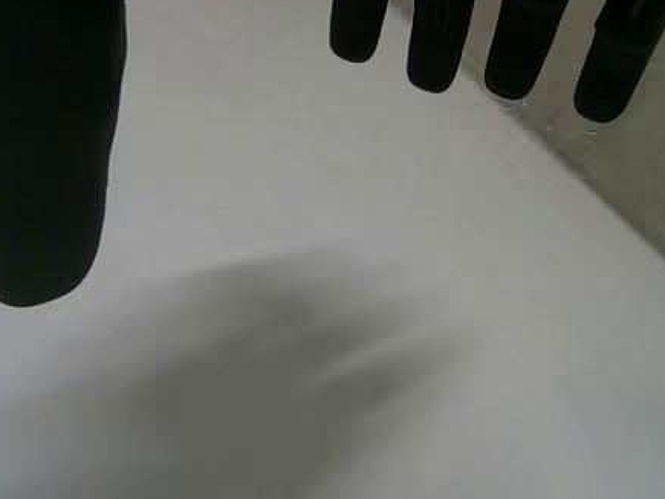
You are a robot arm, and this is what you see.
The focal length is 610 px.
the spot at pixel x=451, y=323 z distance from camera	30.6 centimeters
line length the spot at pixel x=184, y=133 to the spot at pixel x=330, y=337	12.9 centimeters
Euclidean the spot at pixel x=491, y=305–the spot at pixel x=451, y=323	4.4 centimeters
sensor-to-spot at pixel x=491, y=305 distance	33.8 centimeters
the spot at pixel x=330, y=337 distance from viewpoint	25.4 centimeters
